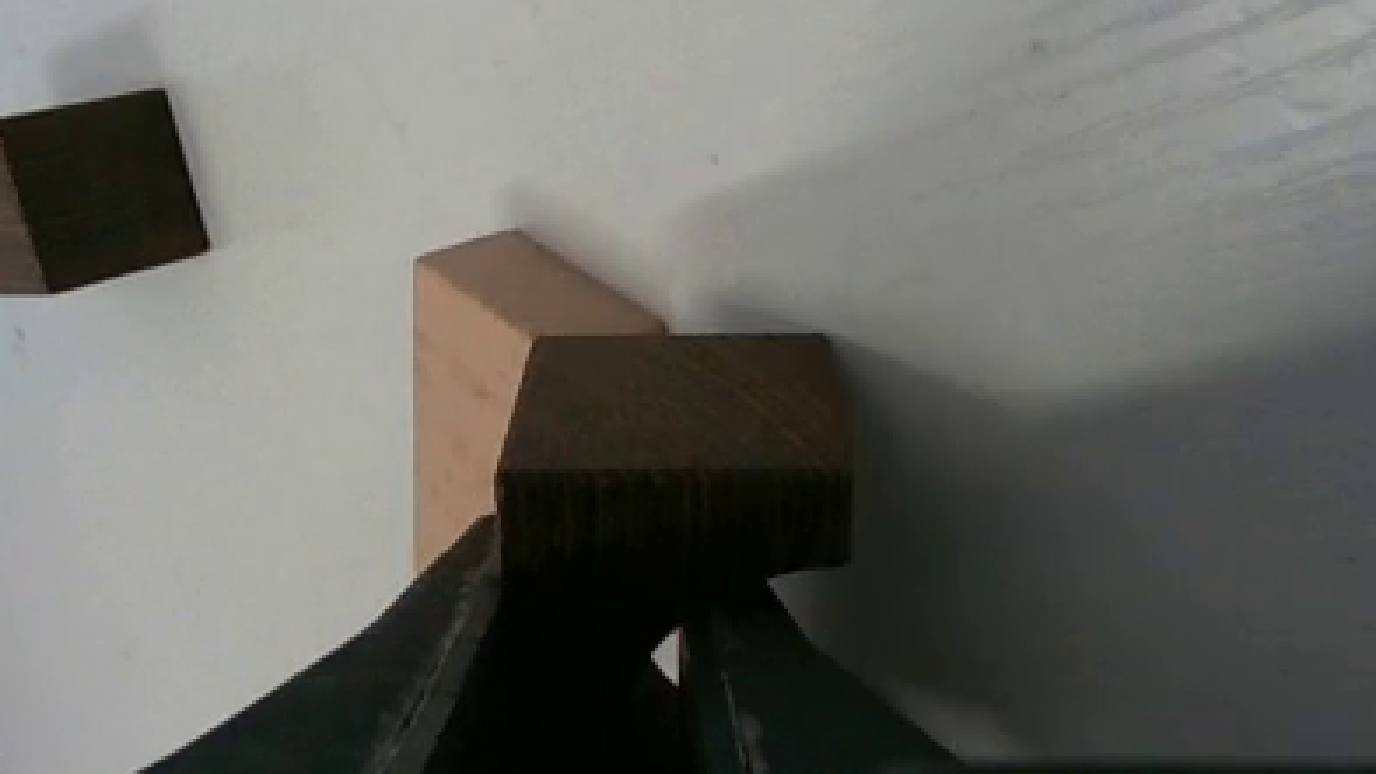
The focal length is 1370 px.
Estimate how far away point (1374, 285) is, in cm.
9.4
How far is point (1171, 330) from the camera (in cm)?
10.7
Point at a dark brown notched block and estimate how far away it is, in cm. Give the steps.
Location: (64, 197)
Edge pixels: (36, 112), (82, 284)
Size in the image = sqrt((82 - 36)**2 + (284 - 112)**2) = 178 px
True size ~ 2.9 cm
Distance from the camera = focal length * true size / size in the image = 1370 * 2.9 / 178 = 22.3 cm
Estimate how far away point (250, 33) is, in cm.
20.5
